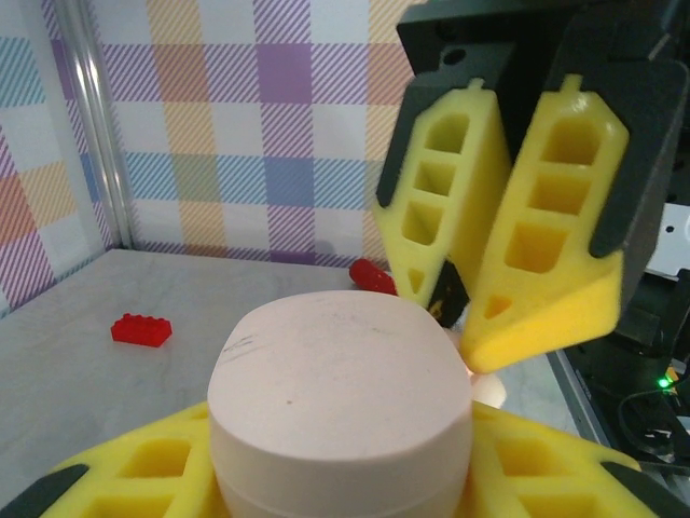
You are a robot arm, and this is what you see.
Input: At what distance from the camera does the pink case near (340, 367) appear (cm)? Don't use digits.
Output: Six centimetres.
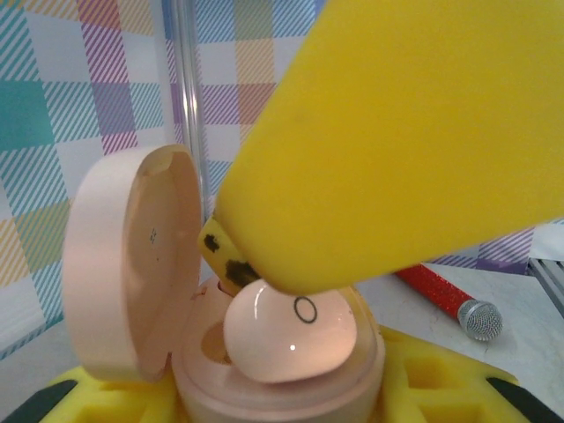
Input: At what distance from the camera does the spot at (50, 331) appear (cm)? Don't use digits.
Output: Forty-nine centimetres.
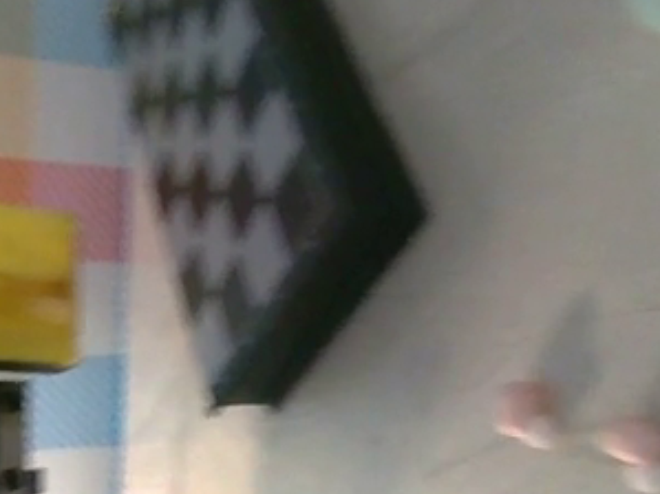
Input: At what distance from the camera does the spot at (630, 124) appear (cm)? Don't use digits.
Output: Thirty-one centimetres.
